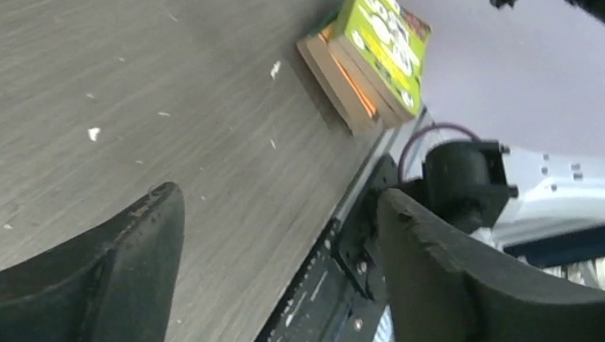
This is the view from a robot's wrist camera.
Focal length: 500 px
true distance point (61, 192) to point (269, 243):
18.3 cm
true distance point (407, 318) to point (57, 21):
32.0 cm
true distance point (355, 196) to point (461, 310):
49.0 cm
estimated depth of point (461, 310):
7.1 cm
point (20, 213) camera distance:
27.5 cm
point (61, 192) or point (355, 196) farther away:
point (355, 196)
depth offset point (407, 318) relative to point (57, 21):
-22.6 cm
